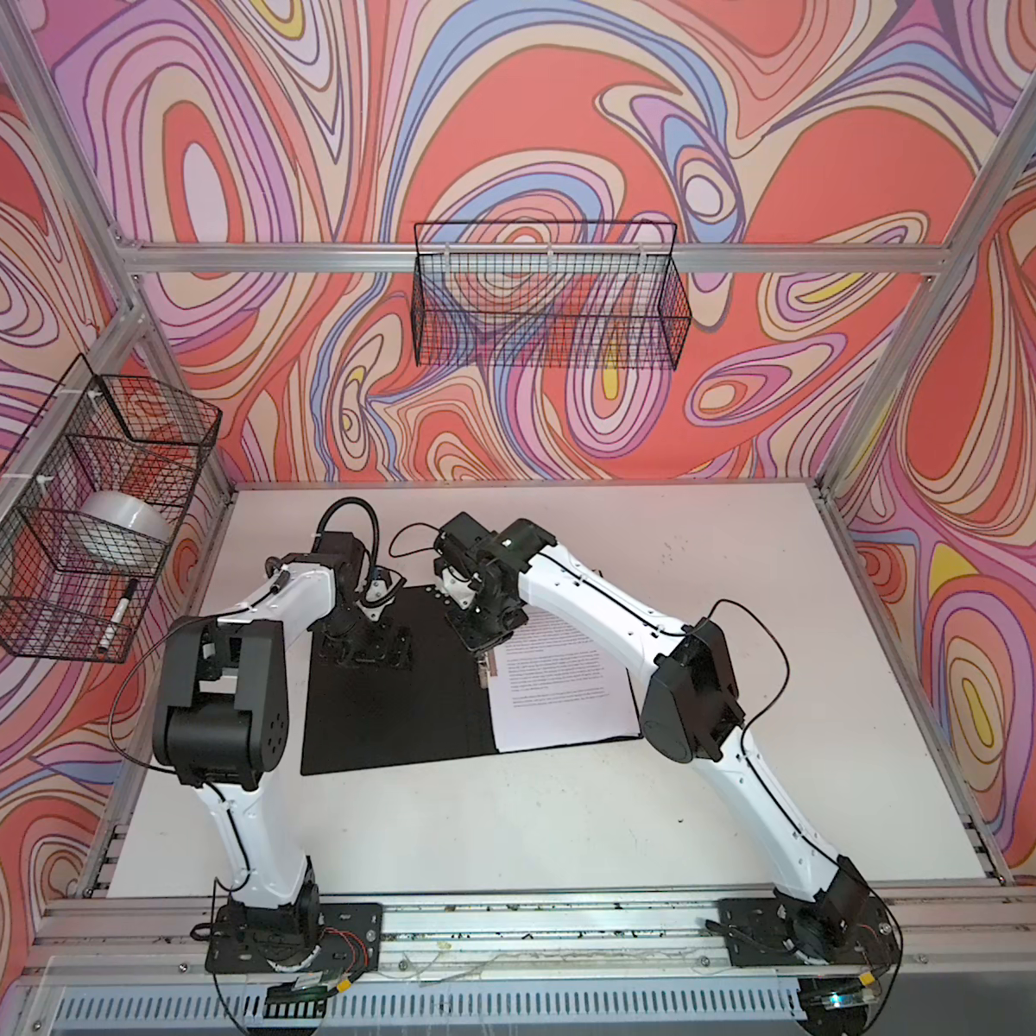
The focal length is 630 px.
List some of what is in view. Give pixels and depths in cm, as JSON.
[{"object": "white bowl in basket", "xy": [147, 533], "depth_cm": 72.1}]
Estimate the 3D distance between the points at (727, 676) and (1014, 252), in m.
0.720
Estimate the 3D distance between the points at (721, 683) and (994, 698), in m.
0.513
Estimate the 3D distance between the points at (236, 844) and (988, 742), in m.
0.960
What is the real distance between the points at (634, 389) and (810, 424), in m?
0.352
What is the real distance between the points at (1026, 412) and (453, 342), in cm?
80.8
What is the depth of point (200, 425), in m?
0.892
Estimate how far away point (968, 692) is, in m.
0.915
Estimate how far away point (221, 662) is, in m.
0.556
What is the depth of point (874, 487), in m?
1.147
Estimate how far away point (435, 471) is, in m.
1.258
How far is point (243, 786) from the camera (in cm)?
53.1
